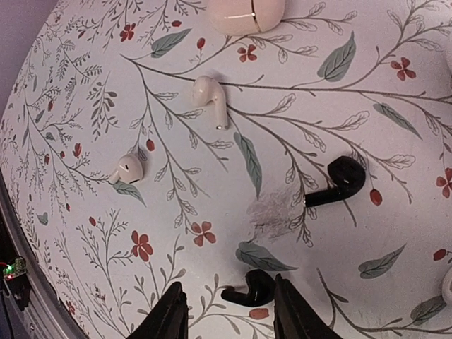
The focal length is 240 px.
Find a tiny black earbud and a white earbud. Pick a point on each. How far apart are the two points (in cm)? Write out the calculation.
Tiny black earbud: pixel (259, 282), depth ≈ 11.0 cm
White earbud: pixel (206, 91), depth ≈ 12.0 cm
Gap in the image plane ≈ 9.9 cm
Depth gap = 12.0 − 11.0 = 1.0 cm
Total distance = √(gap in the image plane² + depth gap²) = √(9.9² + 1.0²) = 10.0 cm
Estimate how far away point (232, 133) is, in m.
0.13
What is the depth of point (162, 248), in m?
0.14
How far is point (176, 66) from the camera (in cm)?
14.2
